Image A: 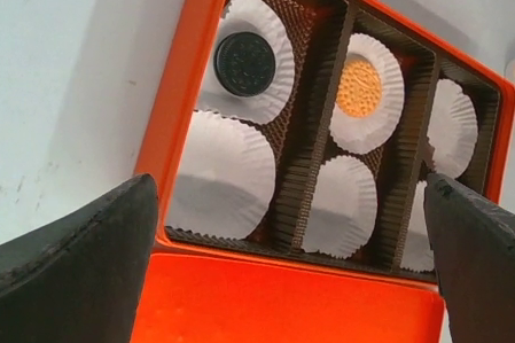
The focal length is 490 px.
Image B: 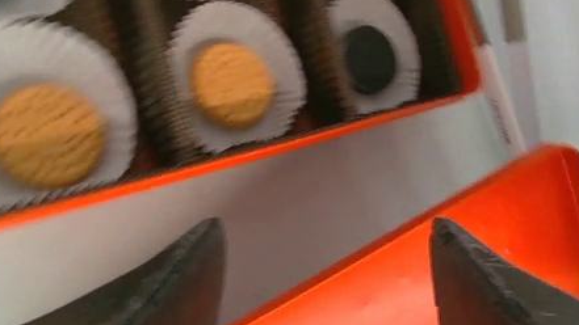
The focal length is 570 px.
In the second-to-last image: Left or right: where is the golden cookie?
Right.
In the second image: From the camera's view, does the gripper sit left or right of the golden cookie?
Right.
